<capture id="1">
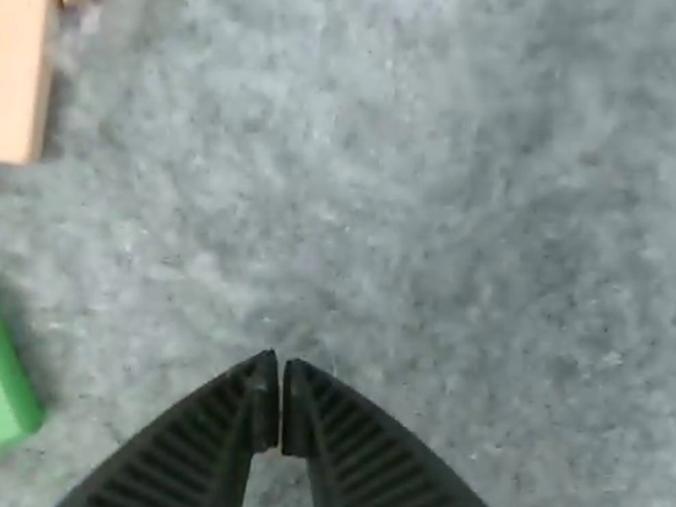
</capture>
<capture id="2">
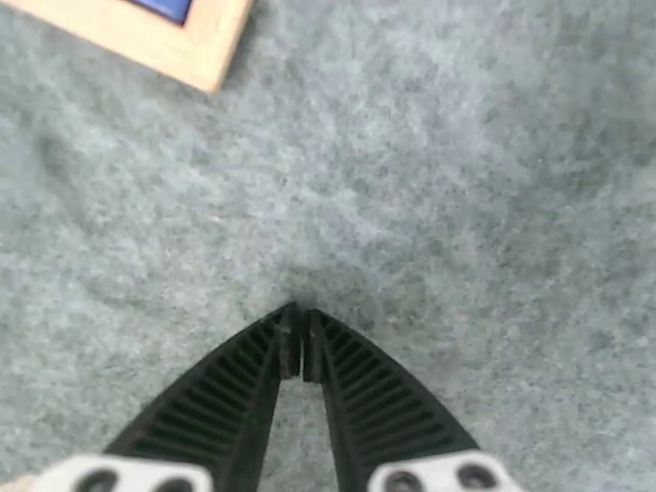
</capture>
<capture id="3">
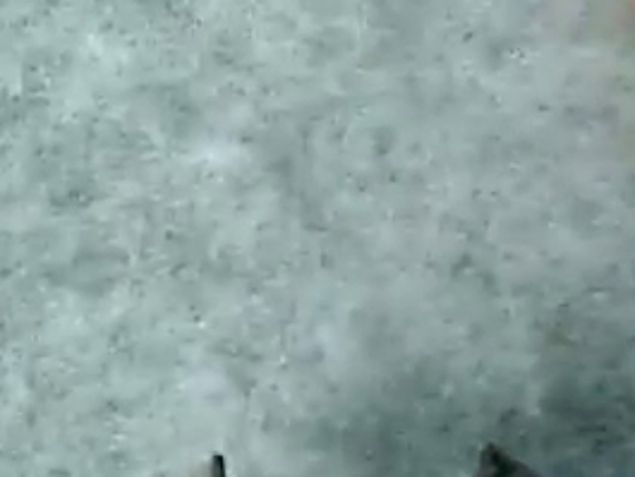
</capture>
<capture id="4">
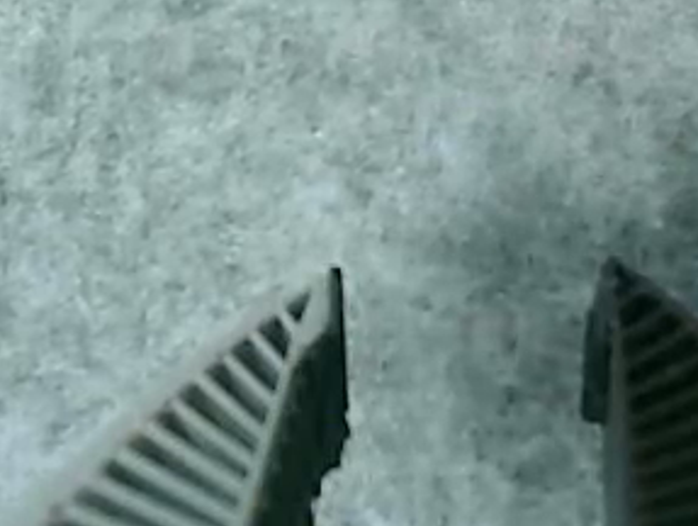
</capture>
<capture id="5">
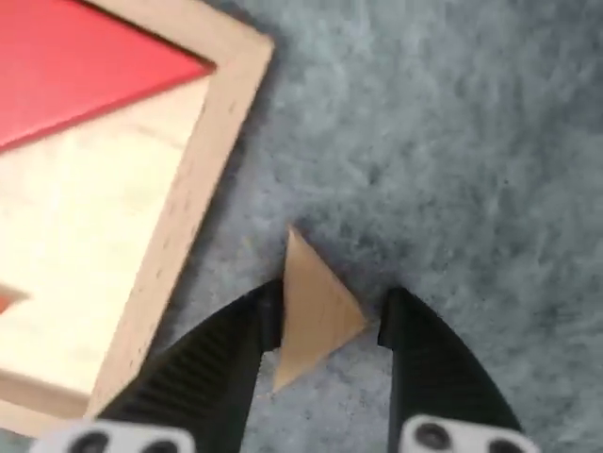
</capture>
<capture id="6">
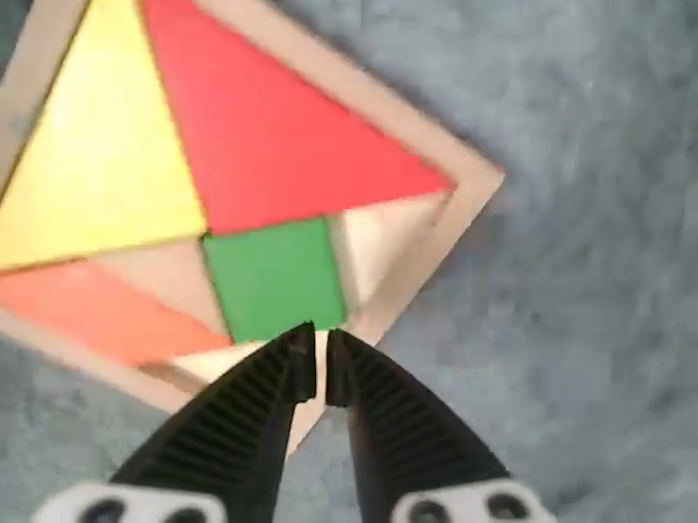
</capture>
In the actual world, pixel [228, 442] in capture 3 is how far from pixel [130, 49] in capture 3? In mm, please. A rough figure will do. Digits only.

64

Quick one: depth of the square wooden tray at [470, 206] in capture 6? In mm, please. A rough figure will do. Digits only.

139

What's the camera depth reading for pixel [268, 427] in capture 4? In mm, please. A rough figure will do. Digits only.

105

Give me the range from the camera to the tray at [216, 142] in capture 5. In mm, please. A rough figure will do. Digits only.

96

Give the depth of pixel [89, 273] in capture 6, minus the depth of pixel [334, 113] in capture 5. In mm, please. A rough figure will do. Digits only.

35

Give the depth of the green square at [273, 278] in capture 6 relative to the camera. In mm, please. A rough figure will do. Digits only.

143

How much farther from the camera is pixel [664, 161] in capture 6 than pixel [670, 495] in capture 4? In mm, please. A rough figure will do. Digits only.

51

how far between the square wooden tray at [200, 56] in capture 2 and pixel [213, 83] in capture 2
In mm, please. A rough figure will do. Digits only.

5

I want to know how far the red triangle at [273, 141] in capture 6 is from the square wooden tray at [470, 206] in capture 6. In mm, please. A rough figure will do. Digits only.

57

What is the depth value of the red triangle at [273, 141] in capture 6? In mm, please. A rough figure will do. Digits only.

128

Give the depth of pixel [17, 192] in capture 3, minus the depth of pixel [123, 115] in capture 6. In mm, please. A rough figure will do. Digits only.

48

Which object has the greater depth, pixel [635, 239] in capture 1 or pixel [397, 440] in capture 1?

pixel [635, 239] in capture 1

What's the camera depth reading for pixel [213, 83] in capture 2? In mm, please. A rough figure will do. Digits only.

93

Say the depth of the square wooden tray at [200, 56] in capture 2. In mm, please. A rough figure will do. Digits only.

91

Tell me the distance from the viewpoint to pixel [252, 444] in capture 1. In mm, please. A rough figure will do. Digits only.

109

